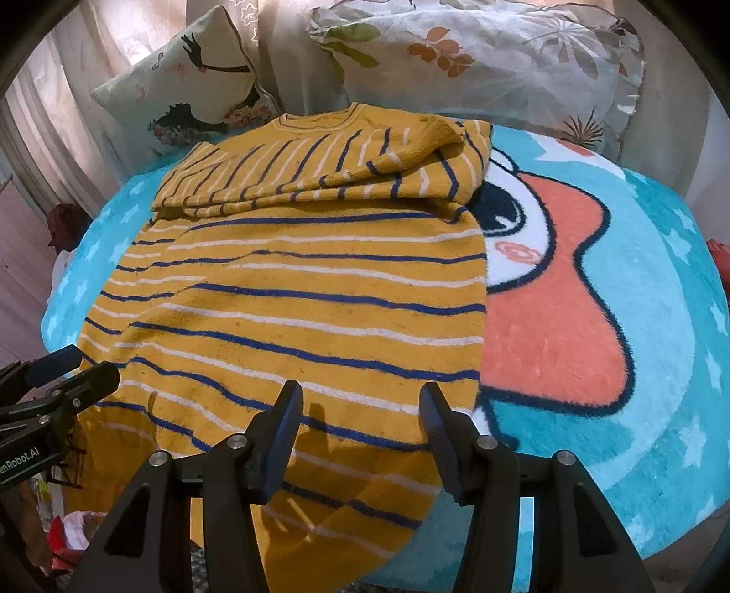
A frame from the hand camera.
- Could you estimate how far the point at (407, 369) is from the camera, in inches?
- roughly 6.0in
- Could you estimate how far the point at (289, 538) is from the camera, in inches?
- roughly 4.4in
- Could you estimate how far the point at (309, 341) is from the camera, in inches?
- roughly 6.7in
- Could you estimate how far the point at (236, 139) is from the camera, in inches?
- roughly 14.0in
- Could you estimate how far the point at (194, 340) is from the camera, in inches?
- roughly 7.2in
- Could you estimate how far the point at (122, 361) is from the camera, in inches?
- roughly 7.1in
